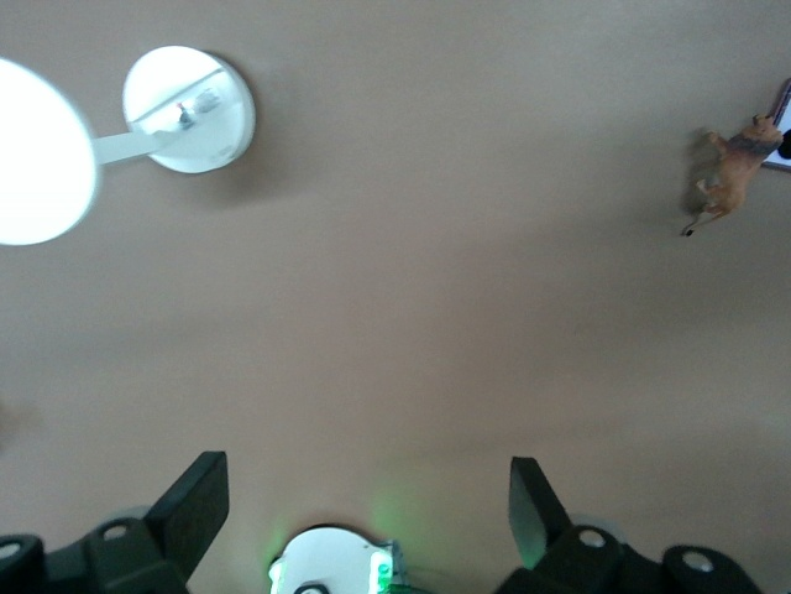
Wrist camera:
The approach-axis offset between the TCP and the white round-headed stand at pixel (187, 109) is 13 inches.
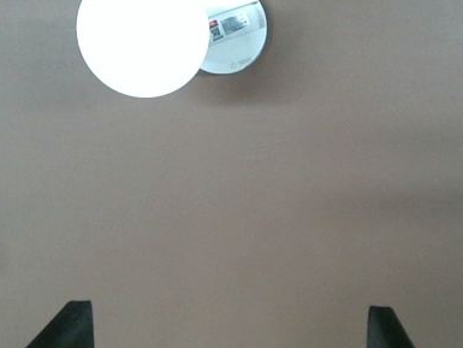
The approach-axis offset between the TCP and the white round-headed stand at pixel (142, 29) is 10 inches.
